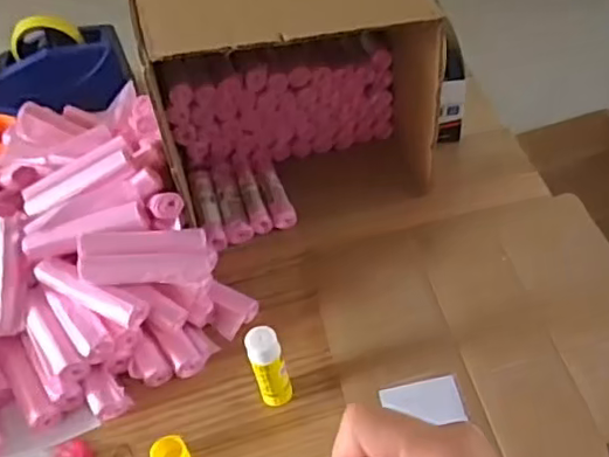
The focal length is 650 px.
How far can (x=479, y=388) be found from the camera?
0.65 m

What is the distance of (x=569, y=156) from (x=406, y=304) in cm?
78.8

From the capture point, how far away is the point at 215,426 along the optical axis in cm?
67.3

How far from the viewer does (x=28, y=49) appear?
0.96m

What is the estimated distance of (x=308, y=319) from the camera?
29.36 inches

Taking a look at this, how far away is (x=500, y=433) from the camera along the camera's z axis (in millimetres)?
618

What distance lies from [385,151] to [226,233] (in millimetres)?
257

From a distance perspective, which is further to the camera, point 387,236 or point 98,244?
point 387,236

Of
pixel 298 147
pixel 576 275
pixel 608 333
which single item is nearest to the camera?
pixel 608 333

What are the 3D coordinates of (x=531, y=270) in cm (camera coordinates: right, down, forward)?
(27.4, 5.1, 74.6)

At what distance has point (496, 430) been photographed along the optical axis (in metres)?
0.62

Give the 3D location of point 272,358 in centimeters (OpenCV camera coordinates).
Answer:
(-2.3, 12.0, 61.0)

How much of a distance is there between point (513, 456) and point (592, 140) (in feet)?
2.92

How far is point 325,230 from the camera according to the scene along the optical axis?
2.768 ft

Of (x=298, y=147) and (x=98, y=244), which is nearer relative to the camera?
(x=98, y=244)

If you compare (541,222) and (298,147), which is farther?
(298,147)

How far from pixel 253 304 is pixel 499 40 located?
1898mm

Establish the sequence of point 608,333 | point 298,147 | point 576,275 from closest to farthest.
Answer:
point 608,333 < point 576,275 < point 298,147

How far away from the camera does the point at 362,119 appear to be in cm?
90.3

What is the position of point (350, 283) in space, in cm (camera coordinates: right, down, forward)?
(5.8, 6.5, 75.6)

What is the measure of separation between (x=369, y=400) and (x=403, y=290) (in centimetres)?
14.1

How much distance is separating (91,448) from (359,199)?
436 millimetres

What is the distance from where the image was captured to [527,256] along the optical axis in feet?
2.49
